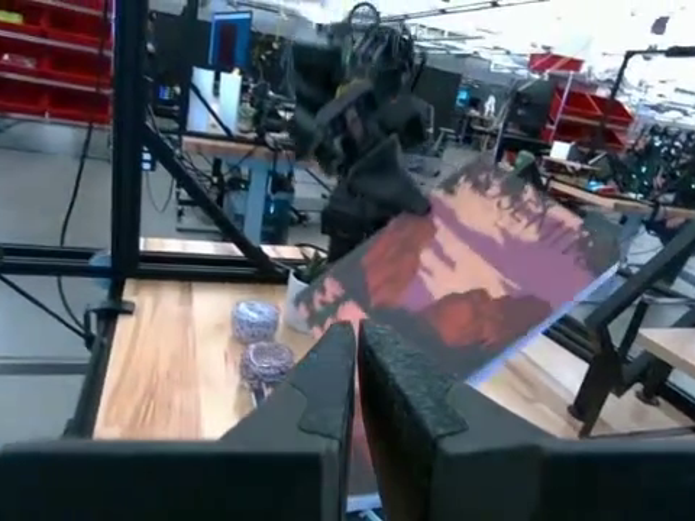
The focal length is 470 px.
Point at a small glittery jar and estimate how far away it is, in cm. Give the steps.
Pixel: (255, 316)
Endpoints: (232, 322), (278, 322)
Apparent size = 278 - 232 = 46 px
Actual size ~ 5.8 cm
Depth = focal length * actual size / apparent size = 470 * 5.8 / 46 = 59.3 cm
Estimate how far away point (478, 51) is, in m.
4.231
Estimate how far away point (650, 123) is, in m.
3.743
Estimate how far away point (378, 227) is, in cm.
47.9
